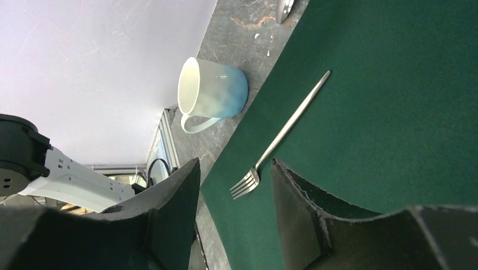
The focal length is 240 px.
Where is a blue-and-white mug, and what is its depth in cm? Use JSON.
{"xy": [213, 89], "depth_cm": 34.9}
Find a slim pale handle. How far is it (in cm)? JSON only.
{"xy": [309, 98], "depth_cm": 27.4}
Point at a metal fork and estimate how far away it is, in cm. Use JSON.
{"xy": [248, 184], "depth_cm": 36.4}
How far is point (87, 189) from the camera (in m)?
0.401
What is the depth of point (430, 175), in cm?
17.9
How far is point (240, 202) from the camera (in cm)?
38.2
